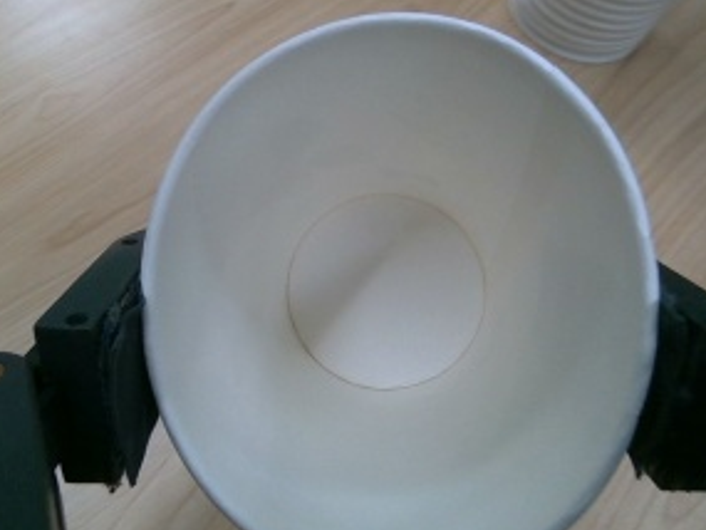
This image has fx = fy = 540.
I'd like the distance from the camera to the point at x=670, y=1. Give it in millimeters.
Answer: 260 mm
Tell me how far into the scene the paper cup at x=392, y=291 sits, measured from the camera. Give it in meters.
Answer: 0.128 m
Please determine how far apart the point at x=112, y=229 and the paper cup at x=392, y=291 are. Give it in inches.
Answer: 5.1 in
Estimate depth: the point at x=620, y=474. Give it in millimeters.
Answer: 199 mm
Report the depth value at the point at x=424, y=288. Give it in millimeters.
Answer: 127 mm
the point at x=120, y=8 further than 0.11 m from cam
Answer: Yes
